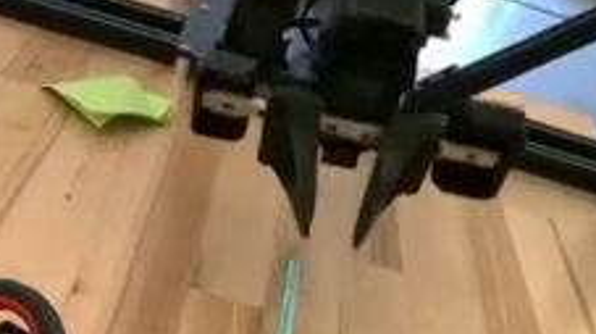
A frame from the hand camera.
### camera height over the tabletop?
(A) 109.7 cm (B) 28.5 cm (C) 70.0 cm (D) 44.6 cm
B

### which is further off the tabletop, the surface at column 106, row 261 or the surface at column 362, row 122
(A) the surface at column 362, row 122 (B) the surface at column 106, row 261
A

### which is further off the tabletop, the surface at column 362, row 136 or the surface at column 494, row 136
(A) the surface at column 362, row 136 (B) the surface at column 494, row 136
B

